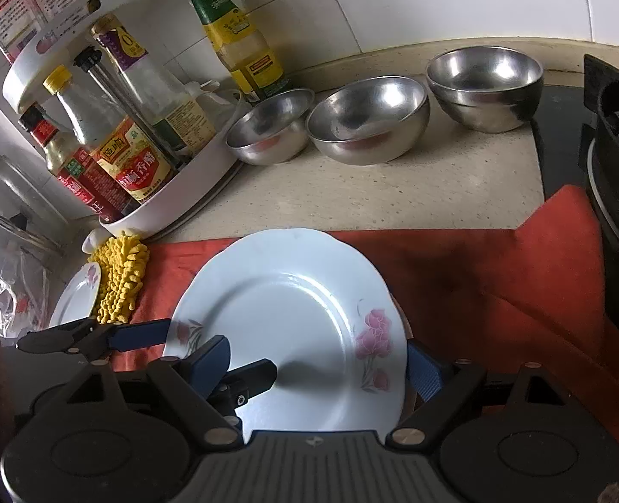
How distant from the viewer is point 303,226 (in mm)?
276

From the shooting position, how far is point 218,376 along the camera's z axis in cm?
11.5

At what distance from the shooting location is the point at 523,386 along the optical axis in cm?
6.7

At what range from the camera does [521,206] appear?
0.623 ft

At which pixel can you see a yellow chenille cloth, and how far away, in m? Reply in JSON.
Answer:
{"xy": [118, 282], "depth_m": 0.337}

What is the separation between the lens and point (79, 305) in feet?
1.242

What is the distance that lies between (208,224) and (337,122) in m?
0.178

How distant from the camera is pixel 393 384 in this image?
118 millimetres

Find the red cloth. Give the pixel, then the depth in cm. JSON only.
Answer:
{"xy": [503, 295], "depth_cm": 15.5}

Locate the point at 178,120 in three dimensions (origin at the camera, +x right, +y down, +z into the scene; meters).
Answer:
(-0.148, -0.149, 0.320)

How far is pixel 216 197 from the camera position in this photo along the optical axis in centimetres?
38.1

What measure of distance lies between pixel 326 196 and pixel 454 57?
193 mm

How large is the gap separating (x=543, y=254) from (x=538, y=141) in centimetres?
13.1

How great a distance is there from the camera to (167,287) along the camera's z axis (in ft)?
1.031

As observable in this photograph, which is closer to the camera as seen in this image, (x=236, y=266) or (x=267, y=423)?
(x=267, y=423)

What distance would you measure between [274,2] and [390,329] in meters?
0.445

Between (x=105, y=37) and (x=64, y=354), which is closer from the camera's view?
(x=64, y=354)

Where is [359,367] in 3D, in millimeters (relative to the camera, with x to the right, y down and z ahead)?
(22, 51, 132)

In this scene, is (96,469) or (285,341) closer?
(96,469)
